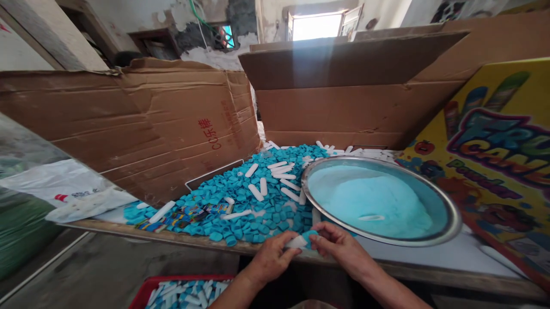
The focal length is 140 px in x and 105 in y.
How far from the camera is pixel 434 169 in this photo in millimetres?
468

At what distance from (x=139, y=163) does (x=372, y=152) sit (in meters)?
0.90

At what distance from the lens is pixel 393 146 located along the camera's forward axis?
66.4 cm

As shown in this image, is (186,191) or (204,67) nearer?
(204,67)

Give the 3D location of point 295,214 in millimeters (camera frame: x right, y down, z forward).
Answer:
(78, 247, 423)

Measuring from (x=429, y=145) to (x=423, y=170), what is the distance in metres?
0.13

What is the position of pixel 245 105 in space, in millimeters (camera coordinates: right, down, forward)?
(-101, -262, 534)

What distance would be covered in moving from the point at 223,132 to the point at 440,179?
2.458 feet

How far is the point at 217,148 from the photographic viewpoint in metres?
0.47

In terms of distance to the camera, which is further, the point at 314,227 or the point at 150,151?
the point at 150,151

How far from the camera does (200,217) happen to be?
1.343 feet

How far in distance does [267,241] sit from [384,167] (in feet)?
1.69

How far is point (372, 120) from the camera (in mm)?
543

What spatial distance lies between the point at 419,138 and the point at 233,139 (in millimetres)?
706

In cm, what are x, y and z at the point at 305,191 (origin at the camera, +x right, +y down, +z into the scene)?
(10.1, 14.2, 39.7)

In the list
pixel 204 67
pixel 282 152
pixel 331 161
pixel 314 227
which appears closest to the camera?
pixel 314 227

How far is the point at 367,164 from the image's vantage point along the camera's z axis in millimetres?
533

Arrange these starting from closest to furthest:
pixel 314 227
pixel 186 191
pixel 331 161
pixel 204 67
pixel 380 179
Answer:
pixel 314 227 → pixel 204 67 → pixel 380 179 → pixel 186 191 → pixel 331 161

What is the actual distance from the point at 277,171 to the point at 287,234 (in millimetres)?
288

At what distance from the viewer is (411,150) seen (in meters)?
0.55

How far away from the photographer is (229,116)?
45.0cm

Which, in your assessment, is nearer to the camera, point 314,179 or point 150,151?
point 150,151

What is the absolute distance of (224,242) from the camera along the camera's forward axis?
1.176 feet
